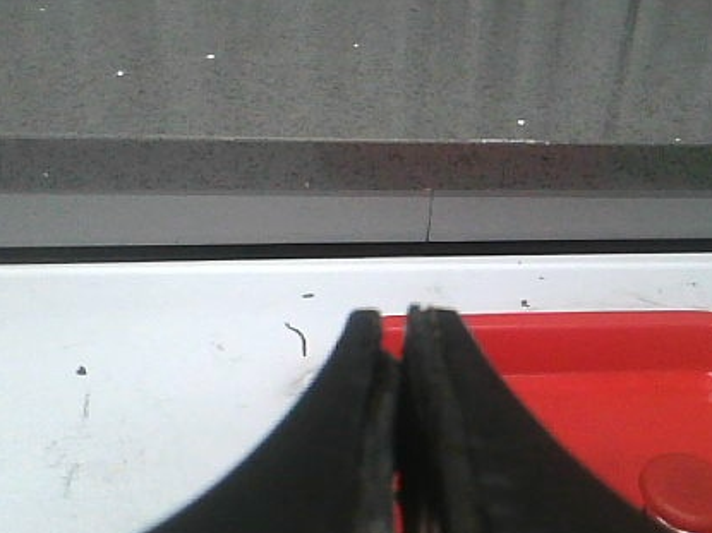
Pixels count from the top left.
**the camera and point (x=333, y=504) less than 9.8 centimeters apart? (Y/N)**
Y

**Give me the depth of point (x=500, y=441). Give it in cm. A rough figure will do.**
That's 9 centimeters.

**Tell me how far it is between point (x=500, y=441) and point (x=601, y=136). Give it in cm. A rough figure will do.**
~54 centimeters

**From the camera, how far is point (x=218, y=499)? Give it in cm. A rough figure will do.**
Close to 8 centimeters.

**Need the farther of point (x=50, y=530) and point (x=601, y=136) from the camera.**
The more distant is point (x=601, y=136).

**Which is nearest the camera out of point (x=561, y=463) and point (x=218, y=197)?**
That's point (x=561, y=463).

